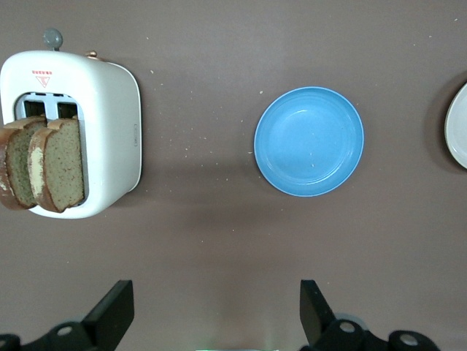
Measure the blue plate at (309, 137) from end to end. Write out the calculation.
Physical size ~ 19.8 cm
Endpoints: (309, 87), (309, 196)
Size in the image = 196 - 87 = 109 px
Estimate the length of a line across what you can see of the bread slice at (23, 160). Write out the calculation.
Physical size ~ 10.6 cm
Endpoints: (23, 118), (23, 208)
Size in the image = 208 - 118 = 90 px
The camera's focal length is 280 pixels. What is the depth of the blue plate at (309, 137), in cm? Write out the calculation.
Distance from the camera = focal length * physical size / size in the image = 280 * 19.8 / 109 = 50.9 cm
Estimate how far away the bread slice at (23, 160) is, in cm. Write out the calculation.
Distance from the camera = focal length * physical size / size in the image = 280 * 10.6 / 90 = 33.0 cm
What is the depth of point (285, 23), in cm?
47.6
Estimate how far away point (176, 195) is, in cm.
55.3
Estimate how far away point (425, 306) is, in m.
0.625
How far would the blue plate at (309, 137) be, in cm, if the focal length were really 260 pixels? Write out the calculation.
Distance from the camera = focal length * physical size / size in the image = 260 * 19.8 / 109 = 47.2 cm
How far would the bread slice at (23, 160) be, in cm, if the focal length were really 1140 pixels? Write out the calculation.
Distance from the camera = focal length * physical size / size in the image = 1140 * 10.6 / 90 = 134.3 cm
